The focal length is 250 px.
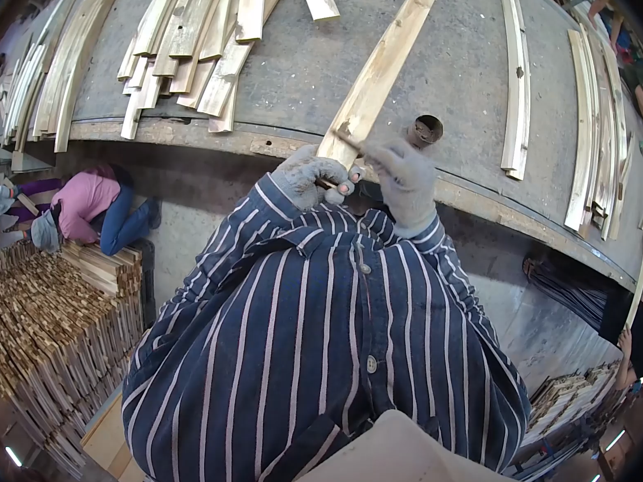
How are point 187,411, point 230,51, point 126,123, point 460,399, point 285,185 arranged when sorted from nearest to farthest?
point 187,411 < point 460,399 < point 285,185 < point 230,51 < point 126,123

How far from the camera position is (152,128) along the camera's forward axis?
0.437 meters

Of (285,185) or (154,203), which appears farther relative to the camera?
(154,203)

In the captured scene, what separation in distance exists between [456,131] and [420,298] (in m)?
0.405

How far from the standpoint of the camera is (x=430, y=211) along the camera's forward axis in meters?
0.306

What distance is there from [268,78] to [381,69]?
0.772ft

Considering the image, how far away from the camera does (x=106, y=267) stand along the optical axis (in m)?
1.016

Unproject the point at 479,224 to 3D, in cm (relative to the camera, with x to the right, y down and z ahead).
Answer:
(91.4, -9.4, 125.7)

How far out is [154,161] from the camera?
1230 mm

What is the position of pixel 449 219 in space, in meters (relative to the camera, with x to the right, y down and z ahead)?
(0.718, -0.121, 1.284)

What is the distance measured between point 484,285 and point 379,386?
62.43 inches

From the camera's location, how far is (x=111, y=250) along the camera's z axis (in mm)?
993

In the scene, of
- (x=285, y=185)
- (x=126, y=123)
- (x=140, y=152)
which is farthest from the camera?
(x=140, y=152)

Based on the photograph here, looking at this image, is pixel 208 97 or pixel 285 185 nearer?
pixel 285 185

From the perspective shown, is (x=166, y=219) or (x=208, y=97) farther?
(x=166, y=219)

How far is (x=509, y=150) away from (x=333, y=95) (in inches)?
15.30

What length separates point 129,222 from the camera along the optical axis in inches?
42.35

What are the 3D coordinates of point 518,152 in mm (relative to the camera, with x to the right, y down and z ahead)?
(415, -184, 386)

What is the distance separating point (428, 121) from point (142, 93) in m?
0.589

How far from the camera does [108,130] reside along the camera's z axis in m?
0.434

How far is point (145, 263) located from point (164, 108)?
1253 mm

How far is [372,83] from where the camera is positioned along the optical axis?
0.979 feet

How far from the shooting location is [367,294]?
7.40 inches
